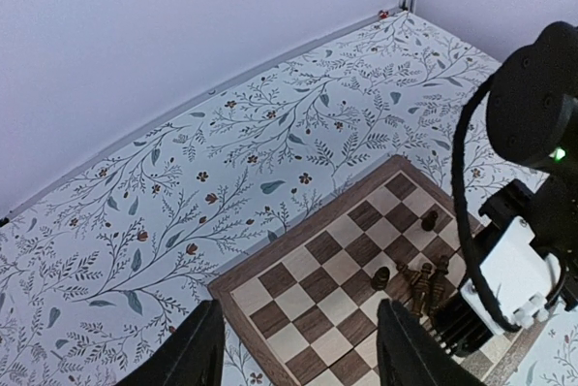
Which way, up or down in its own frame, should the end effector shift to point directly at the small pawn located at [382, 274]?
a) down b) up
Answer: a) down
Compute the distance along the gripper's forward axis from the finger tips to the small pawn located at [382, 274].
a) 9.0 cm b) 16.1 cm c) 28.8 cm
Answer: b) 16.1 cm
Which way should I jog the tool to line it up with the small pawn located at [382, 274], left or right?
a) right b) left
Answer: a) right
